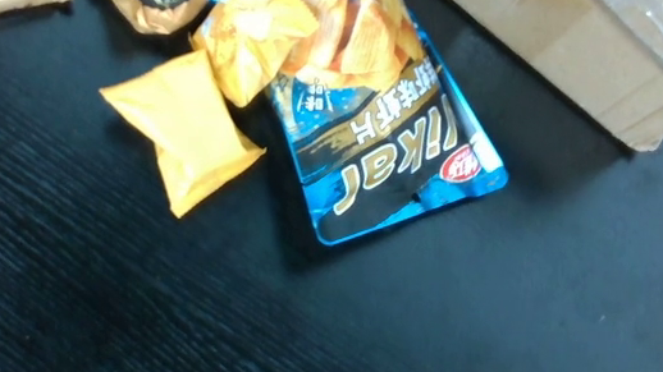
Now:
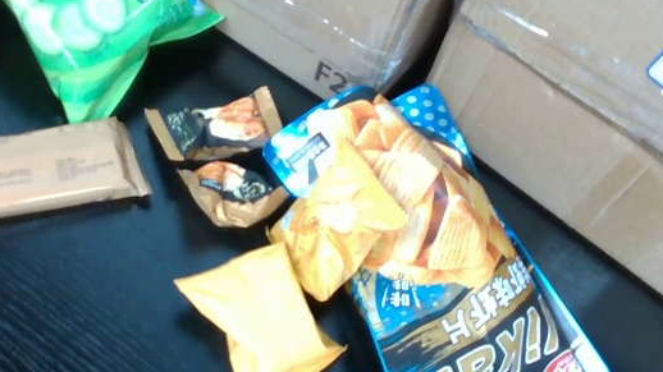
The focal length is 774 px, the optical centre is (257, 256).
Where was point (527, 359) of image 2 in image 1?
[428, 155]
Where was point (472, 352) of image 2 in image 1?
[376, 151]
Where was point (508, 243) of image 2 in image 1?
[418, 45]
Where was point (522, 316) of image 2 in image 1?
[424, 116]
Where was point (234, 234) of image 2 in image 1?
[158, 41]
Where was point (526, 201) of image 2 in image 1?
out of view
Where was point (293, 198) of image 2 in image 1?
[213, 3]
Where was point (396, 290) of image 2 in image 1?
[311, 95]
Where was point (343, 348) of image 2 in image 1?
[263, 150]
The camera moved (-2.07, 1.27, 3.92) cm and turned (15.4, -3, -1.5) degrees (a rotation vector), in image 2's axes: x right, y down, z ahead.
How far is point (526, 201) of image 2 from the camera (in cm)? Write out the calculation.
In image 1: out of view, so can't triangulate
Depth by eye ≈ 54.8 cm
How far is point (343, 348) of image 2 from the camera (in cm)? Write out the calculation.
In image 1: (263, 150)
Lens distortion: small
With the camera's turn undone = (263, 150) rotated by (-15.4, 3, 1.5) degrees = (304, 360)
Disparity in x = 304 - 343 = -39 px
Pixels from centre = 304 - 257 = 47 px
Depth = (focal length · move right - pixels from centre · move ahead) / disparity = (774 · (-2.07) - 47 · 3.92) / (-39) = (-1602.18 - 184.24) / (-39) = -1786.42 / (-39) = 45.8 cm
